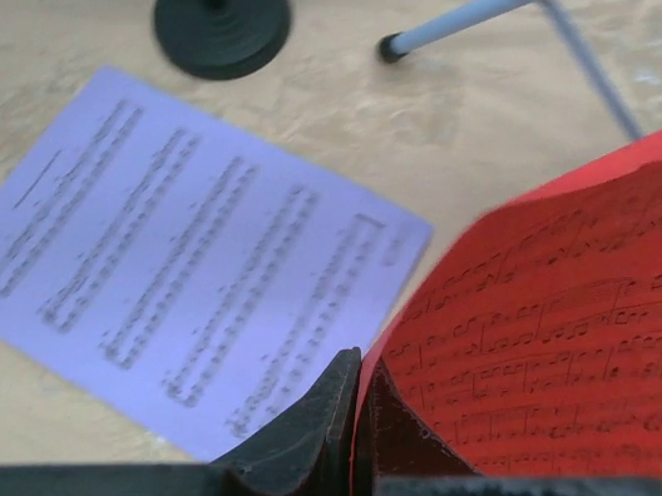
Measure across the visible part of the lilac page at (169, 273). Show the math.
Actual size ≈ 21.0 cm
Opposite edges: (96, 396), (253, 136)
Size in pixels = sqrt((253 - 96)^2 + (396 - 136)^2) = 304 px
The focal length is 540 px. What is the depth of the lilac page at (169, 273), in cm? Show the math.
Depth = focal length * actual size / size in pixels = 540 * 21.0 / 304 = 37.3 cm
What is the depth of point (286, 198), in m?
0.390
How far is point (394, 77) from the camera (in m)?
0.416
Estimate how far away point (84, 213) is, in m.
0.392
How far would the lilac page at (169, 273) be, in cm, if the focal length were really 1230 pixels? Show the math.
Depth = focal length * actual size / size in pixels = 1230 * 21.0 / 304 = 85.0 cm
